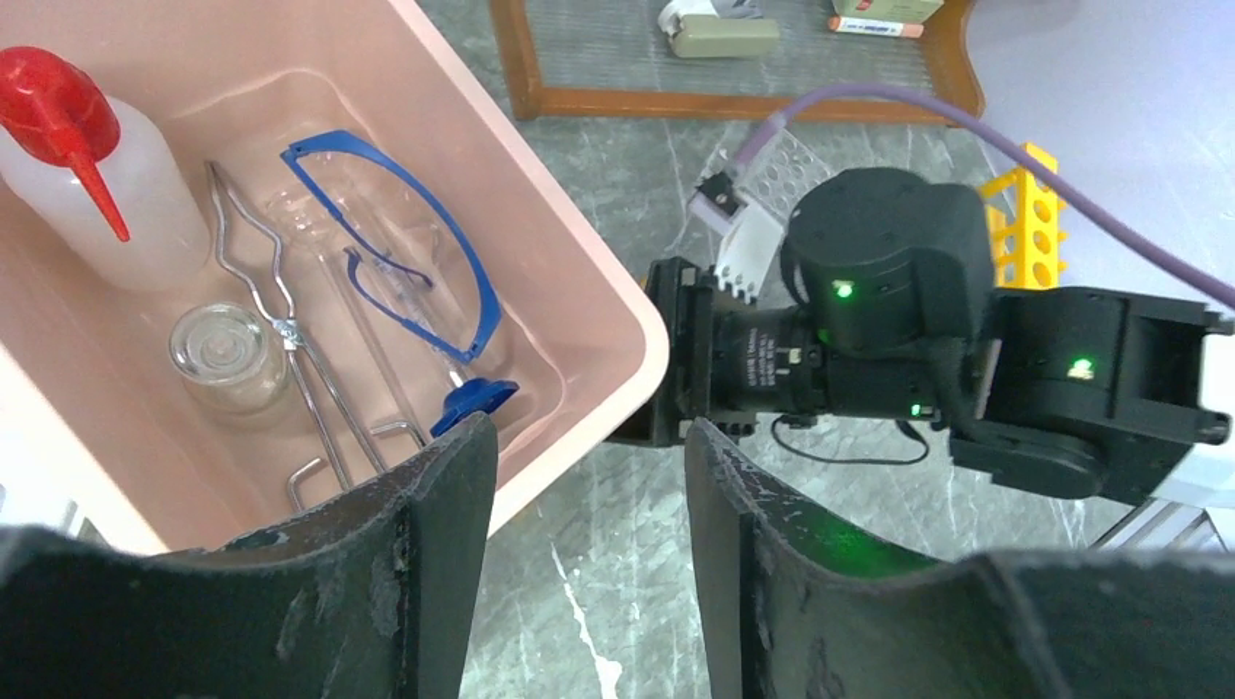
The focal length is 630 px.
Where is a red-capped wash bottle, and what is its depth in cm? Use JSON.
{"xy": [88, 163], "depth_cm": 22.9}
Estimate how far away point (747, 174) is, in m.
0.499
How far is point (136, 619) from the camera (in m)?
0.040
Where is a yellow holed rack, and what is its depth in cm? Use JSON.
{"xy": [1027, 239], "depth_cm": 51.8}
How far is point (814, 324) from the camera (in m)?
0.276
